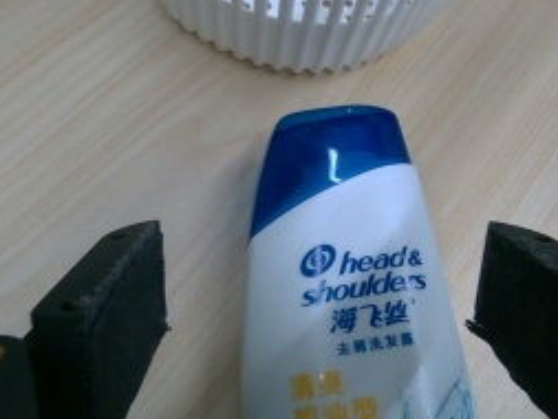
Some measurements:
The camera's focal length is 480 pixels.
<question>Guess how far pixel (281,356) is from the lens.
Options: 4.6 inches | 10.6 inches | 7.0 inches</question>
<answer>4.6 inches</answer>
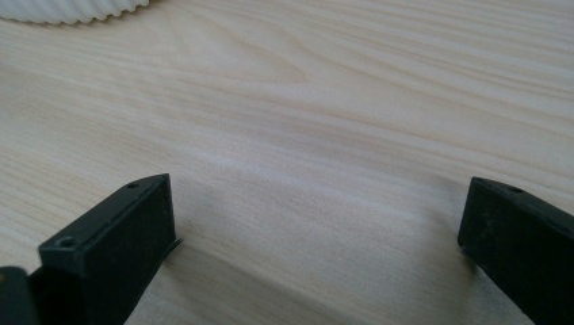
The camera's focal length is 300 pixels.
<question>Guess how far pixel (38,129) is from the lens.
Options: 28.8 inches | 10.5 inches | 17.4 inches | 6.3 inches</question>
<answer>6.3 inches</answer>
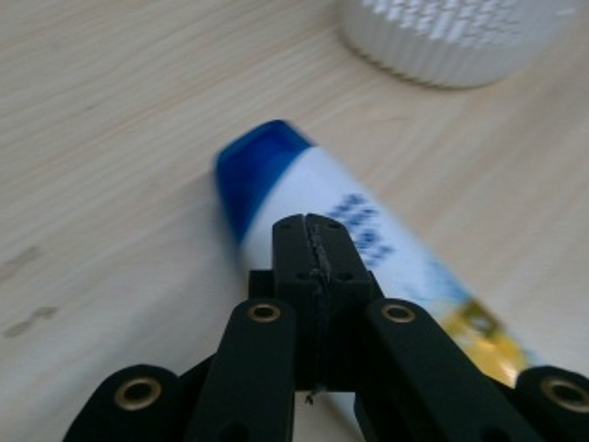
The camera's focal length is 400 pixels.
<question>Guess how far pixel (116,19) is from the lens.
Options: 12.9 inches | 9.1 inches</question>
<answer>9.1 inches</answer>
